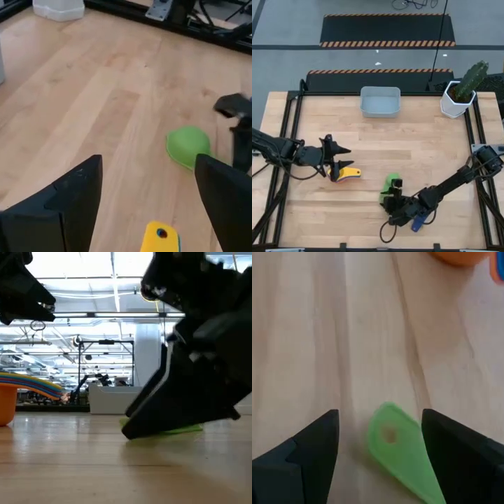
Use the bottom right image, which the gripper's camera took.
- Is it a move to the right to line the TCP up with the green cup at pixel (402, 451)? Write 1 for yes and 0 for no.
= 1
